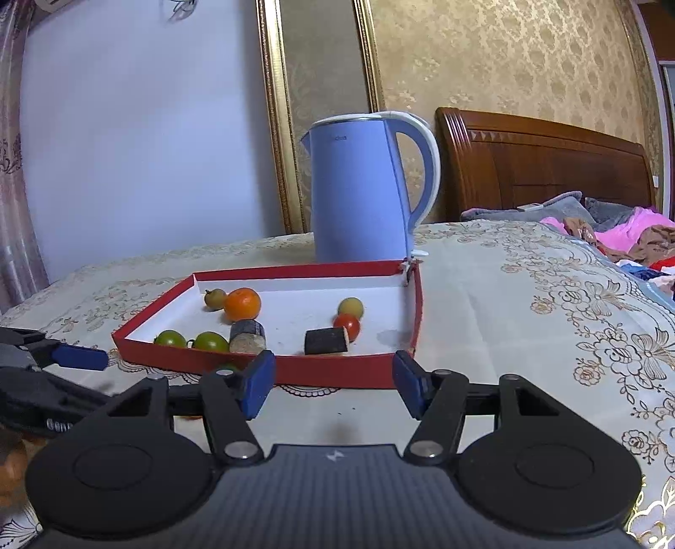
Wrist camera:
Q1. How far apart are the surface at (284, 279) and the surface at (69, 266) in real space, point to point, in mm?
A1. approximately 1339 millimeters

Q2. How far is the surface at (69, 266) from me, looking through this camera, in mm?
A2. approximately 1076 millimeters

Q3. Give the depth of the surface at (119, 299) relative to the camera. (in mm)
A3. approximately 490 millimeters

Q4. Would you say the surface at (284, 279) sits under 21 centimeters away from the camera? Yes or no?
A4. no

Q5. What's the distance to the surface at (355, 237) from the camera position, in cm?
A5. approximately 43.7 centimeters

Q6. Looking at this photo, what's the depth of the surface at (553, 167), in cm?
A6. approximately 112.7 centimeters

